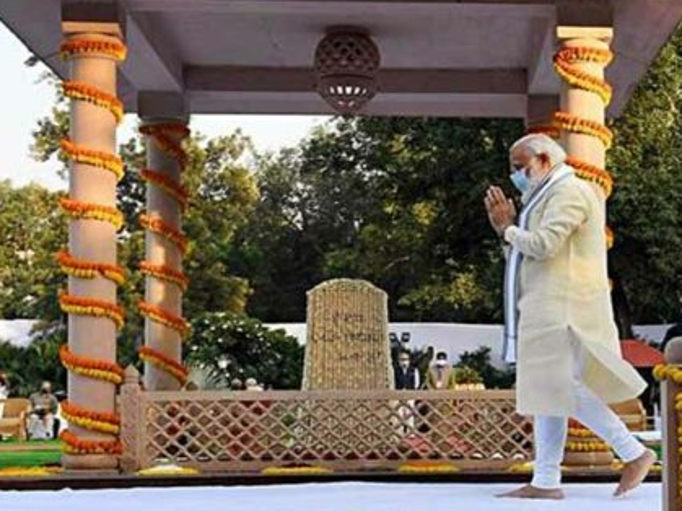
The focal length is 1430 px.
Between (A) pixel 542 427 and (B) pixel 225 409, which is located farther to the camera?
(B) pixel 225 409

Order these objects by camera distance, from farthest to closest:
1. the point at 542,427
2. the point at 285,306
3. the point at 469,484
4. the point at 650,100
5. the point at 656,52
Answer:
the point at 285,306, the point at 650,100, the point at 656,52, the point at 469,484, the point at 542,427

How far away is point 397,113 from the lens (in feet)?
49.5

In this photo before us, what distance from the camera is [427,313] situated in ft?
130

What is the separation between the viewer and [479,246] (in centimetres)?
2944

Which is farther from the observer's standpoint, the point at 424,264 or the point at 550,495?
the point at 424,264

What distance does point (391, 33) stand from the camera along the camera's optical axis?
1240cm

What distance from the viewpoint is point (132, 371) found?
36.0ft

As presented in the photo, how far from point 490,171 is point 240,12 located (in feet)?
54.2

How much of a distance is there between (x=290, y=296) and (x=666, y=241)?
54.7 feet

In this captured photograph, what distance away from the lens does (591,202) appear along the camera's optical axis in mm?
8182

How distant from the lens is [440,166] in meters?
28.4

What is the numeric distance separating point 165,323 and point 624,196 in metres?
15.8

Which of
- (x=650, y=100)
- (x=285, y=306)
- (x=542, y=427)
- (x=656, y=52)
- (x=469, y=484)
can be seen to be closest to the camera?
(x=542, y=427)

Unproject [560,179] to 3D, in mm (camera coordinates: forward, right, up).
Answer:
(8171, 1245, 429)

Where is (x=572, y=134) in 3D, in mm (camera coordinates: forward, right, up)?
(10642, 1705, 895)

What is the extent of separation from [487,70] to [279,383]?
34.4ft

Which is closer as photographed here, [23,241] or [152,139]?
[152,139]

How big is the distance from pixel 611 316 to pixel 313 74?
6.05 meters

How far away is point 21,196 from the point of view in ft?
147

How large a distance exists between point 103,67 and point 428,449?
12.5 feet

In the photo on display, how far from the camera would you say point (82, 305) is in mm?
10539

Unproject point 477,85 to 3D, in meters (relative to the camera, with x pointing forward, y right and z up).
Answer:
(13.89, 1.32, 1.64)
